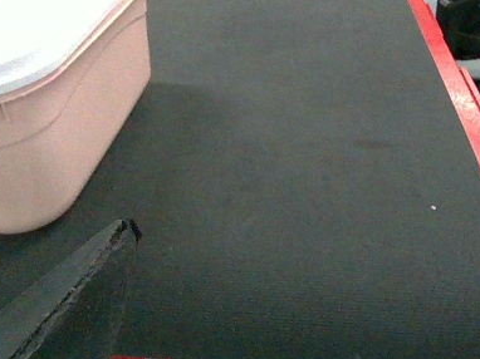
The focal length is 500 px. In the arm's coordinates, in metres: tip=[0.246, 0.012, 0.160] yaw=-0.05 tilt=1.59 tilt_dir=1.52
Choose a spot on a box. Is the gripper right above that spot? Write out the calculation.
Box: at (5, 147)
Spot straight below the gripper: below the picture
Offset right in the picture ≈ -0.202 m
Offset up in the picture ≈ 0.204 m
Picture right, in the arm's axes = (cos(yaw), sin(yaw)) = (cos(-0.05), sin(-0.05)) = (0.999, -0.050)
Picture up, in the arm's axes = (-sin(yaw), cos(yaw)) = (0.050, 0.999)
Move = offset right × picture right + offset up × picture up = -0.202 × (0.999, -0.050) + 0.204 × (0.050, 0.999) = (-0.192, 0.214) m
Target = tip + move = (0.246, 0.012) + (-0.192, 0.214) = (0.054, 0.226) m
Length of the move = √((-0.192)² + 0.214²) = 0.288 m
Lined up (within 0.02 m)? 0.288 ≥ 0.02, so no
